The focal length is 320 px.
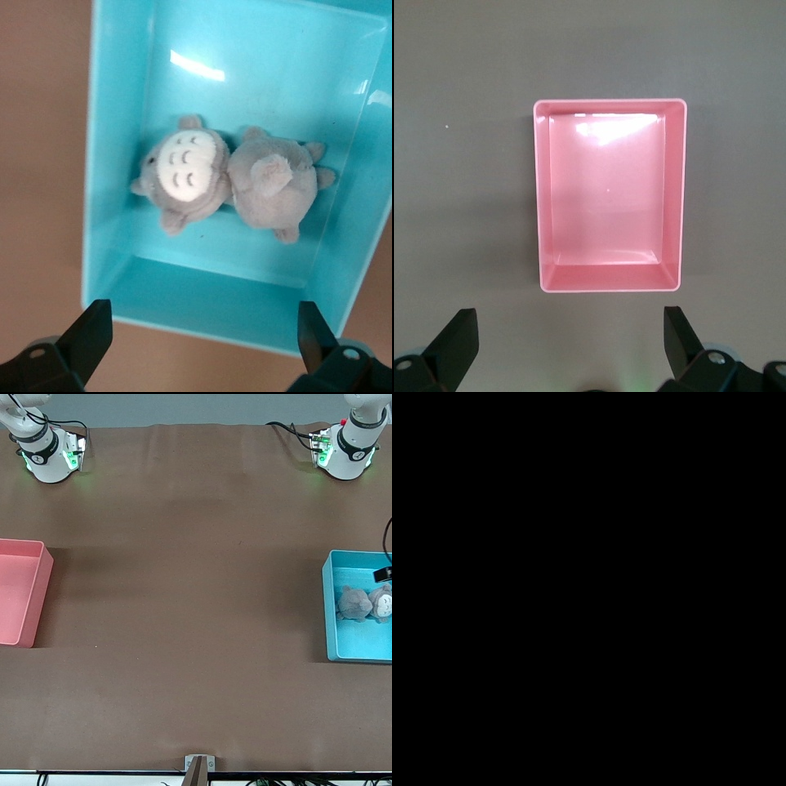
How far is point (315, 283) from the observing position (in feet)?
1.144

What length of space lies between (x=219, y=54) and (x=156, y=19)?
2.72 inches

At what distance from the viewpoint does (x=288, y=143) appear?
0.943 ft

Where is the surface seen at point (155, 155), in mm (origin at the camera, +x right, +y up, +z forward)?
(-37, 38, 302)

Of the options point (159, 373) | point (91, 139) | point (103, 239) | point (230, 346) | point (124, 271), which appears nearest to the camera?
point (91, 139)

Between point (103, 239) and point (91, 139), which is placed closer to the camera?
point (91, 139)

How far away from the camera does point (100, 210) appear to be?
11.67 inches

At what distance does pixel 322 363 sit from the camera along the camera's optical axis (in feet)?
0.323

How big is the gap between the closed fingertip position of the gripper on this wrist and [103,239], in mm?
177

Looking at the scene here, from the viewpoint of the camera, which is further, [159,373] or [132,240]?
[159,373]

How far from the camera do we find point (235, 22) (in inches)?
11.78

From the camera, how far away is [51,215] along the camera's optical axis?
39.7 centimetres

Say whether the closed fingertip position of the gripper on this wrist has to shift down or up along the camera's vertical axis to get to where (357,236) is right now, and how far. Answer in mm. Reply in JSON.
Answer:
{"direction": "up", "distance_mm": 27}

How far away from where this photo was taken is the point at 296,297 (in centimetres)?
36.3

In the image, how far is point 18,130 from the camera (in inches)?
14.47

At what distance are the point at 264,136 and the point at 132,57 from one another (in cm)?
14.0

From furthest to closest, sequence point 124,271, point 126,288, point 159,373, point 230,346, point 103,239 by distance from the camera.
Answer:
1. point 159,373
2. point 230,346
3. point 124,271
4. point 126,288
5. point 103,239

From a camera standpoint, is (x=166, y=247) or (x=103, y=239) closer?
(x=103, y=239)

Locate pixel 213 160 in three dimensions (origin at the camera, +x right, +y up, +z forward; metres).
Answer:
(0.016, 0.032, 0.285)

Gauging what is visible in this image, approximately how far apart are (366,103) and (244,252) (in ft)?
0.687

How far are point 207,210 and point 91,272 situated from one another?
12.3 centimetres

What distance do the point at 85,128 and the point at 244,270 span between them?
9.62 inches

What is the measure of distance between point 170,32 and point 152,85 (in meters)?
0.053

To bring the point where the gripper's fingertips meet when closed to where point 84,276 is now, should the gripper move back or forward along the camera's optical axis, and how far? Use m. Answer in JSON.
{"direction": "forward", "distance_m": 0.132}

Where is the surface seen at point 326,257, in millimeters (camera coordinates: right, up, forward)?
(142, -67, 332)

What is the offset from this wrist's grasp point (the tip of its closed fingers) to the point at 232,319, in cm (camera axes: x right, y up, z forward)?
(3.3, -6.3, 15.9)

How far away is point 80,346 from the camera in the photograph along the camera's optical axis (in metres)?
0.125
